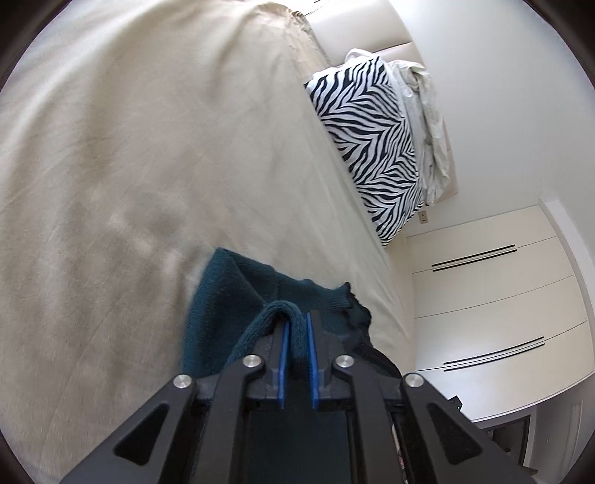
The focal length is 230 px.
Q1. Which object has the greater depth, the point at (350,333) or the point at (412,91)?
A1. the point at (412,91)

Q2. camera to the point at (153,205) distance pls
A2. 4.6 inches

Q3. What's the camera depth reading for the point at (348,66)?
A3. 19.3 inches

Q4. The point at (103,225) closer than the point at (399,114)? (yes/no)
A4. yes

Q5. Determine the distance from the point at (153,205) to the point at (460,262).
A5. 94.6 inches

